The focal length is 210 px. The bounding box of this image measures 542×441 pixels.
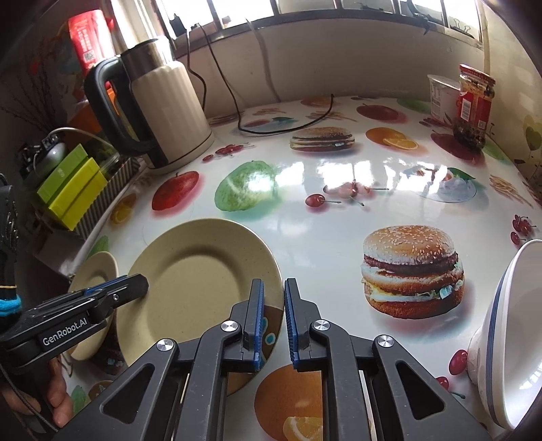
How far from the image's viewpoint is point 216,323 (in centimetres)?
12.9

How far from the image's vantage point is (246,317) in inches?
3.42

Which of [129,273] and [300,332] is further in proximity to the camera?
[129,273]

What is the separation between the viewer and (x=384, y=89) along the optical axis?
0.353 metres

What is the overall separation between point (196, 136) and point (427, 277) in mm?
369

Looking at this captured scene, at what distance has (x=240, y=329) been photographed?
77 millimetres

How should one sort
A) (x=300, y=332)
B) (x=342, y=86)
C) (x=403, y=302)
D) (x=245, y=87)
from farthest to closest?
1. (x=245, y=87)
2. (x=342, y=86)
3. (x=403, y=302)
4. (x=300, y=332)

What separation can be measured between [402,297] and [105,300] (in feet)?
0.677

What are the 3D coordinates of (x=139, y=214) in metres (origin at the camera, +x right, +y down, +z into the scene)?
(-0.197, -0.024, 0.269)

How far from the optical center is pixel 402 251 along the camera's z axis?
0.144 metres

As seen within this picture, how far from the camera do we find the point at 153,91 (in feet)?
0.732

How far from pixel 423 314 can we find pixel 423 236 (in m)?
0.069

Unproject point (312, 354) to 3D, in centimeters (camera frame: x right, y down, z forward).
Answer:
(1.6, 4.6, 6.7)

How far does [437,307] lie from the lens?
0.108 meters

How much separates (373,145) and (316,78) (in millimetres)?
276

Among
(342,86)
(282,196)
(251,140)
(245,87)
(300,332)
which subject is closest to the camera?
(300,332)

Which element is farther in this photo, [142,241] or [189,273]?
[142,241]

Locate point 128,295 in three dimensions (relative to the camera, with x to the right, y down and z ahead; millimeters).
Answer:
(-111, 51, 130)

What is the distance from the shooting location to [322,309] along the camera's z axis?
0.135 meters

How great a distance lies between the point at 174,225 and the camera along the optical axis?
229 millimetres

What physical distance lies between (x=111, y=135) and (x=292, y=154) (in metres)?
0.253

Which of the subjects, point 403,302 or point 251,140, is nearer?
point 403,302

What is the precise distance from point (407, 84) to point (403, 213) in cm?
41.5
